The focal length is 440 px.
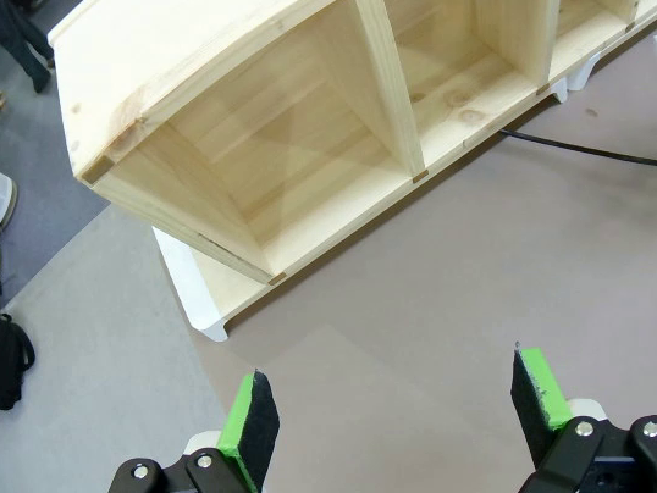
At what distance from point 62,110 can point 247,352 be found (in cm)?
36.4

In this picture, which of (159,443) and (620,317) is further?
(159,443)

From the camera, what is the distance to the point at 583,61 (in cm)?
44.9

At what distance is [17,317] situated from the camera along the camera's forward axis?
1.932 m

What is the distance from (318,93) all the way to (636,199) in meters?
0.418

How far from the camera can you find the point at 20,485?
1.648 metres

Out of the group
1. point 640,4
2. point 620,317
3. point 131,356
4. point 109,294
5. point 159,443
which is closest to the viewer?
point 620,317

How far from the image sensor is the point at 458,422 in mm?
433

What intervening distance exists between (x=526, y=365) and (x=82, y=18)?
37.9 cm

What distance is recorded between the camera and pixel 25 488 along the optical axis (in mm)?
1632

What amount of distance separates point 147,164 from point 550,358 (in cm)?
42.9

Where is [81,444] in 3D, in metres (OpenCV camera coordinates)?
(-1.087, 0.862, 1.590)

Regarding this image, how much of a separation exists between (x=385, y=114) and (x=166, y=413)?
1.515m

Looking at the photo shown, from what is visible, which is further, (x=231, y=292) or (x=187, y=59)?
(x=231, y=292)

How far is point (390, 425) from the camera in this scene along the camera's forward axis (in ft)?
1.490

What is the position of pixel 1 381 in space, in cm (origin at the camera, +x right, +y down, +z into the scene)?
(-165.9, 67.8, 173.4)

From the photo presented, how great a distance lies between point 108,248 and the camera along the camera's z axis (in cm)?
182.9

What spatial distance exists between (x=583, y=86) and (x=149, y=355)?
5.413ft

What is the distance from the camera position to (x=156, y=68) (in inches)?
9.08

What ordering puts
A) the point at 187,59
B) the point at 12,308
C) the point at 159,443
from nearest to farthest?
the point at 187,59 → the point at 159,443 → the point at 12,308

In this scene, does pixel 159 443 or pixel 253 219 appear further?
pixel 159 443

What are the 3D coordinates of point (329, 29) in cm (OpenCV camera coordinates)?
(-0.1, -18.2, 34.2)

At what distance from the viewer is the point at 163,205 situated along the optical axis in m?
0.296
